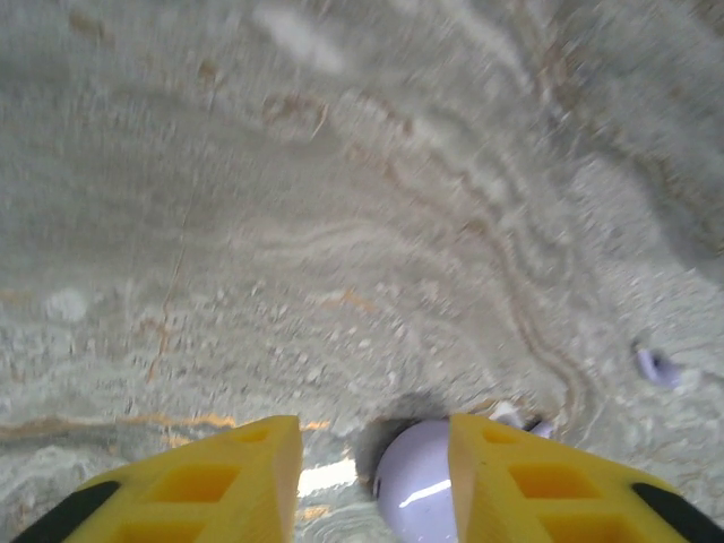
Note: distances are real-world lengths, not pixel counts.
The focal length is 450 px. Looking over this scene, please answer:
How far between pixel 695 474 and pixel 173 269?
316mm

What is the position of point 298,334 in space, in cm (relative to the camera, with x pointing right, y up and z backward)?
(-2.5, -2.3, -16.3)

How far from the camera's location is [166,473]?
66 millimetres

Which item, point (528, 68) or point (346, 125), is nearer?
point (346, 125)

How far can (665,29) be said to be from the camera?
0.723ft

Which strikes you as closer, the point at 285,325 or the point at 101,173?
the point at 101,173

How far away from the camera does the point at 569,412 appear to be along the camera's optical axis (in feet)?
0.725

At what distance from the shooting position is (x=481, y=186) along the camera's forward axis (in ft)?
0.613

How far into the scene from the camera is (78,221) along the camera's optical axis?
0.133 meters

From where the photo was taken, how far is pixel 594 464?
2.70 inches

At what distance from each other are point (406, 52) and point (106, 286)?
134 mm

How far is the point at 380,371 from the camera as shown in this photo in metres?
0.177

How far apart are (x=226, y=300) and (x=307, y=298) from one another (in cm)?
2.8

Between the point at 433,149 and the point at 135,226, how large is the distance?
0.367 ft

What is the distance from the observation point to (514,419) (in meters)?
0.207

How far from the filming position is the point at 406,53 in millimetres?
168

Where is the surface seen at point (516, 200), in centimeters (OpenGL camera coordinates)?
(6.5, 3.1, -19.5)

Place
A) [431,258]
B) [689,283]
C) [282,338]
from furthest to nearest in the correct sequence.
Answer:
[689,283]
[431,258]
[282,338]

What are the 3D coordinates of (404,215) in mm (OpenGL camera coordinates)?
(14, 22, -174)

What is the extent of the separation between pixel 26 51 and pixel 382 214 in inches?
4.69

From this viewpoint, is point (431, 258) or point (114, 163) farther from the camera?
point (431, 258)

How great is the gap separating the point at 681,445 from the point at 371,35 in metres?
0.282

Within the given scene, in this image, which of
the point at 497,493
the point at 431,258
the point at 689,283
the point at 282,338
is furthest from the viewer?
the point at 689,283
